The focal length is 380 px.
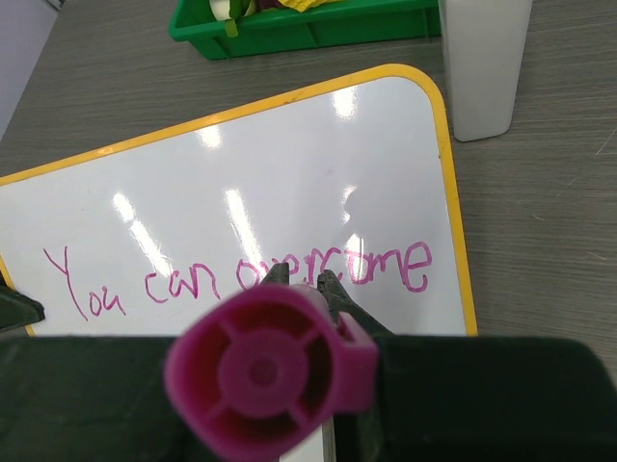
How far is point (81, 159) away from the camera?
0.25m

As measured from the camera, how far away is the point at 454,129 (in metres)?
0.33

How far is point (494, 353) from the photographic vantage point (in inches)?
1.33

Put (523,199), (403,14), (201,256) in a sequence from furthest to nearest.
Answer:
(403,14)
(523,199)
(201,256)

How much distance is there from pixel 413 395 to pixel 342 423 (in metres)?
0.04

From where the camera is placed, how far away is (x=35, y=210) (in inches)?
10.82

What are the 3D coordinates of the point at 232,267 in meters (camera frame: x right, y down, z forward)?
(-0.048, 0.023, 0.234)

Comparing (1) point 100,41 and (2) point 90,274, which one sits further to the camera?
(1) point 100,41

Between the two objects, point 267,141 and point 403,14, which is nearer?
point 267,141

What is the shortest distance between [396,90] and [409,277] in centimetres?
9.5

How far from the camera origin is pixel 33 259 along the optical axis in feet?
0.95

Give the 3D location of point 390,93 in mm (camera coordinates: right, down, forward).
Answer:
(38, -65, 178)

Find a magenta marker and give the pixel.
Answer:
(271,370)

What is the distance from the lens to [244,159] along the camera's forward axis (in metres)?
0.21

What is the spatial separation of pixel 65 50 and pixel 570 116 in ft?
2.54

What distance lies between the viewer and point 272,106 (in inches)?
7.79

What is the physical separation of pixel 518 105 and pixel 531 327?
19.2 cm

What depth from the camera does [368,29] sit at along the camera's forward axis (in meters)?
0.39
